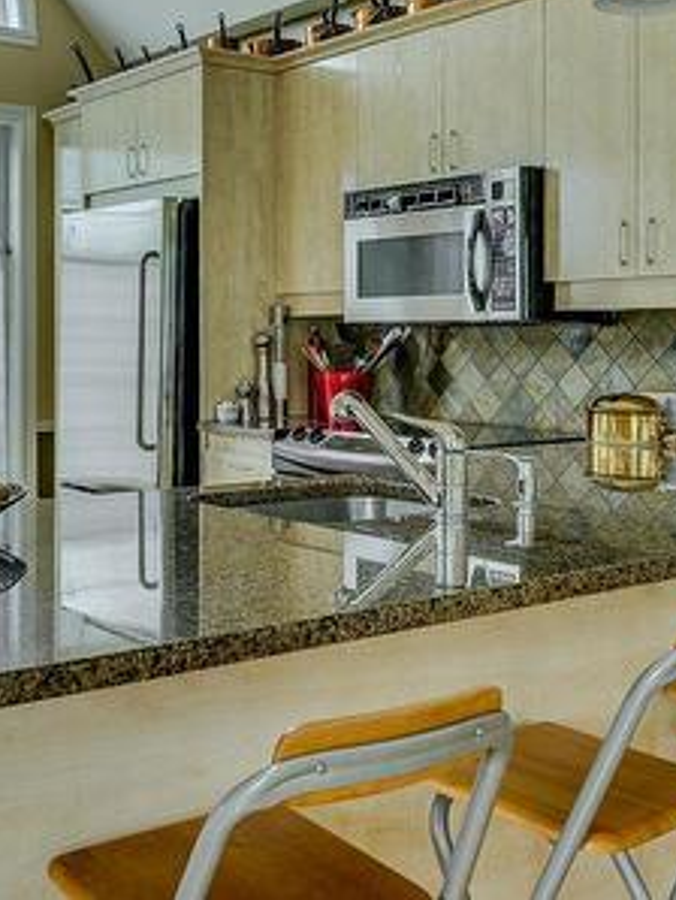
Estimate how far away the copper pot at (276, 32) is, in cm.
472.3
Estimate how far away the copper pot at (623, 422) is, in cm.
331.1
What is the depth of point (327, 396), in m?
4.539
